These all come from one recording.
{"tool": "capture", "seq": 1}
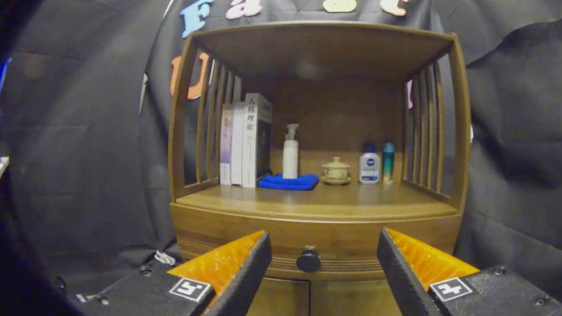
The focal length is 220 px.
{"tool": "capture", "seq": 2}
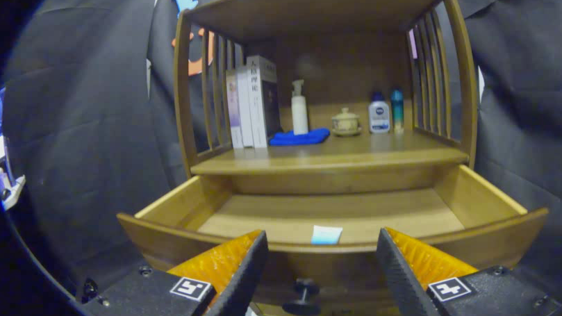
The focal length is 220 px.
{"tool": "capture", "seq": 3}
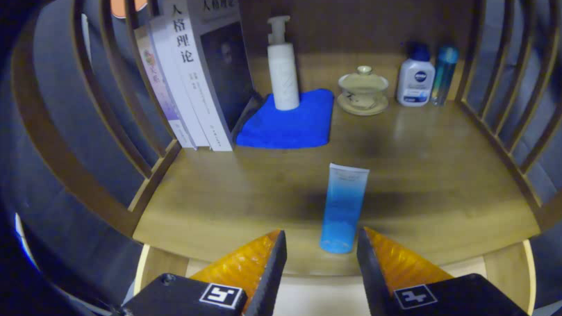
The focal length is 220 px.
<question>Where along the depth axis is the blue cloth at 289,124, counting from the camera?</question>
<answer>0.327 m</answer>
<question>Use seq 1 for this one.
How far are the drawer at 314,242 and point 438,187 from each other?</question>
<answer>0.286 m</answer>
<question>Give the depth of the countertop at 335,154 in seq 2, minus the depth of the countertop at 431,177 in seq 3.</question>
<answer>0.190 m</answer>
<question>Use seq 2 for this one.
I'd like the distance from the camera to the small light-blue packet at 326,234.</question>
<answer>0.338 m</answer>
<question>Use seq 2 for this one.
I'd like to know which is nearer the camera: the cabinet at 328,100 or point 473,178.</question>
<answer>point 473,178</answer>
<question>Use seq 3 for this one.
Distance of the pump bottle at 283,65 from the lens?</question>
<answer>0.319 m</answer>
